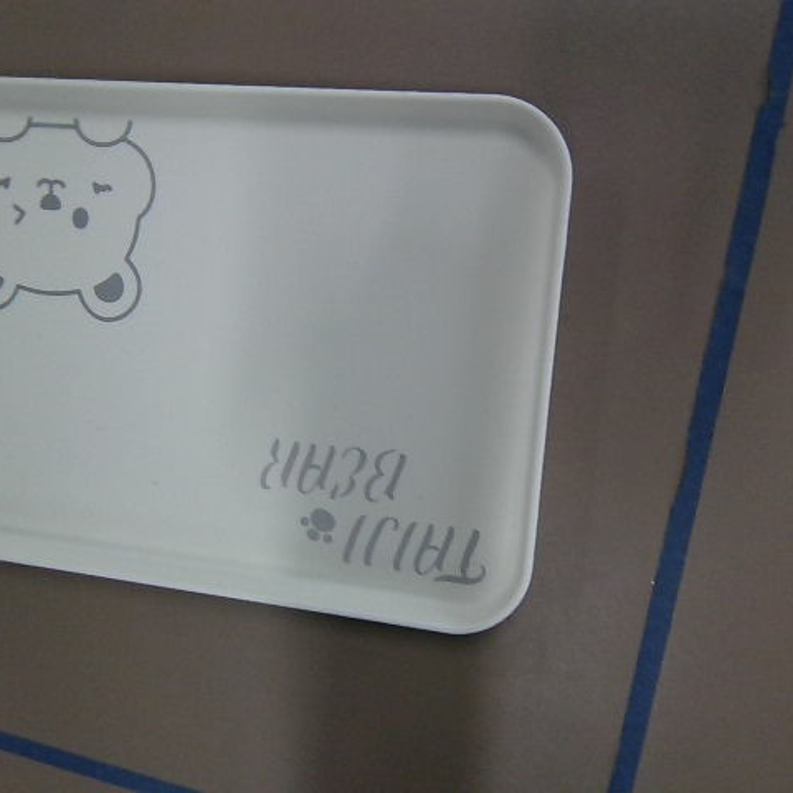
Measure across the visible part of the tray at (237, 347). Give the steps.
Real size ≈ 22.5 cm
Edge pixels: (213, 593), (235, 86)
Size in the image = √((235 − 213)² + (593 − 86)²) = 507 px
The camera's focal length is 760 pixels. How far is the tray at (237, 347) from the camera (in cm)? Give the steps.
Depth = focal length × real size / size in the image = 760 × 22.5 / 507 = 33.7 cm
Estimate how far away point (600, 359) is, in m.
0.32
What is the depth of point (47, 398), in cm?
36.1
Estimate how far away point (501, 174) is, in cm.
31.4
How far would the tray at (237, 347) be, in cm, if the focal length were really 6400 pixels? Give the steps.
Depth = focal length × real size / size in the image = 6400 × 22.5 / 507 = 284.0 cm
